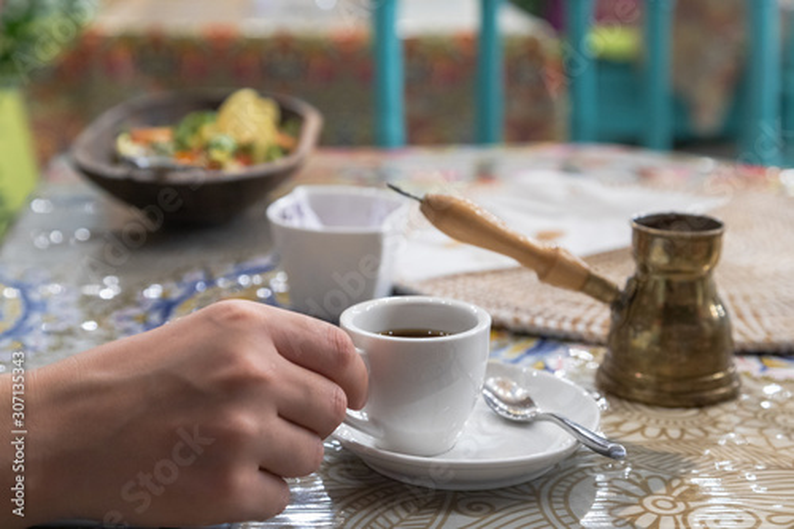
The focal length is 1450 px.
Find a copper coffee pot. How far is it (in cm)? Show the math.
Location: (643, 312)
Edge pixels: (389, 185), (732, 359)
Apparent span = sqrt((732 - 389)**2 + (359 - 185)**2) = 385 px
Actual span ~ 18.6 cm
Distance from the camera = focal length * actual span / apparent span = 1450 * 18.6 / 385 = 70.1 cm
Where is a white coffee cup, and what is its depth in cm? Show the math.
Location: (418, 370)
Edge pixels: (412, 453), (424, 297)
Apparent span = sqrt((424 - 412)**2 + (453 - 297)**2) = 156 px
Actual span ~ 6.7 cm
Distance from the camera = focal length * actual span / apparent span = 1450 * 6.7 / 156 = 62.3 cm
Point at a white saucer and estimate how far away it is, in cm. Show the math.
Location: (488, 439)
Edge pixels: (370, 467), (599, 410)
Apparent span = sqrt((599 - 370)**2 + (467 - 410)**2) = 236 px
Actual span ~ 10.4 cm
Distance from the camera = focal length * actual span / apparent span = 1450 * 10.4 / 236 = 63.9 cm
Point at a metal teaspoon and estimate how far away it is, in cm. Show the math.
Location: (529, 412)
Edge pixels: (483, 386), (624, 456)
Apparent span = sqrt((624 - 483)**2 + (456 - 386)**2) = 157 px
Actual span ~ 7.3 cm
Distance from the camera = focal length * actual span / apparent span = 1450 * 7.3 / 157 = 67.4 cm
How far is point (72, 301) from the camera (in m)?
0.85
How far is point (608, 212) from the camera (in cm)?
101.2
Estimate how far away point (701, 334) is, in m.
0.70
